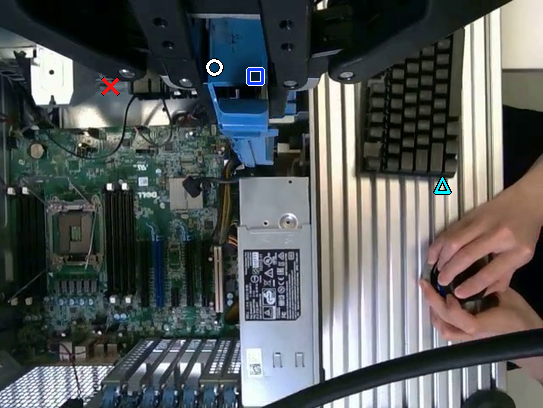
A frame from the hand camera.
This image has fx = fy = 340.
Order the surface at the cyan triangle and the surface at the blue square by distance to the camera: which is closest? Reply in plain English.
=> The surface at the blue square.
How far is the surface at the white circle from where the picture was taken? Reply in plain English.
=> It's roughly 112mm from the lens.
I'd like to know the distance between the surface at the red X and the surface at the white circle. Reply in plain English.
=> About 421mm apart.
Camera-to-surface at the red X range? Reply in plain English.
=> Roughly 462mm.
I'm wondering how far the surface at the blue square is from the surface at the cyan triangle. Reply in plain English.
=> About 424mm apart.
